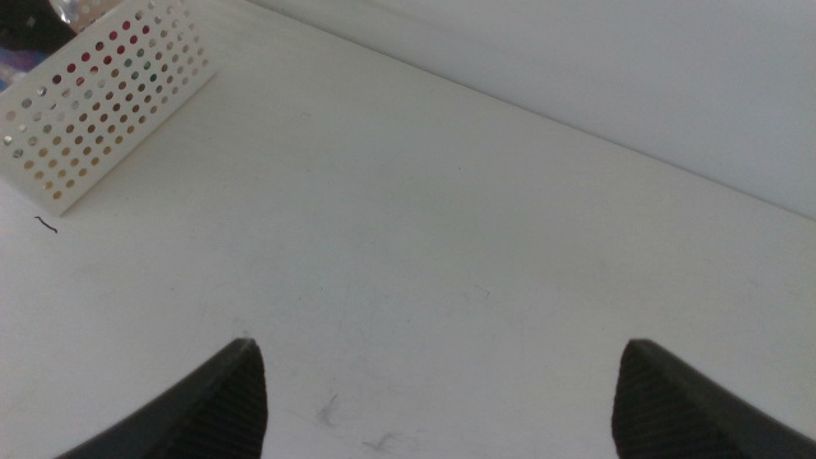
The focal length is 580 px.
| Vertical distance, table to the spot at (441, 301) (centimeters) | 0.0 |
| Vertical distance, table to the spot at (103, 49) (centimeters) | 12.5 |
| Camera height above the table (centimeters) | 47.0 |
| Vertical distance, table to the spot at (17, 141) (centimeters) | 10.9 |
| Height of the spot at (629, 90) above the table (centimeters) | 7.1 |
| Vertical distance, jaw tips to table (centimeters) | 35.3 |
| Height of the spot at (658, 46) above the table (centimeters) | 12.9 |
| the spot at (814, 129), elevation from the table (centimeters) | 10.4 |
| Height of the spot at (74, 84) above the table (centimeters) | 11.5 |
